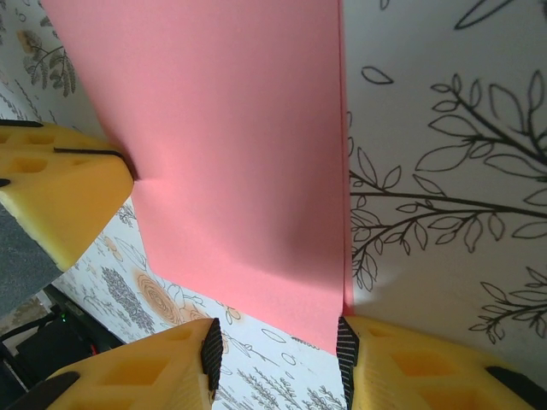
Distance from point column 73, row 51 to point column 282, row 155? (Unit: centimeters)
8.8 cm

depth of point column 54, row 108
(Unit: centimeters)
14.7 cm

What distance separates point column 255, row 129 from the camera? (Unit: centimeters)
7.8 cm

What's the distance to point column 475, row 326 from the camera position? (Unit: centimeters)
6.8 cm

Depth estimate for point column 73, row 51, please. (Unit: centimeters)
11.1 cm

I want to know how far point column 84, row 178 is from the camera. (Unit: centimeters)
10.8 cm

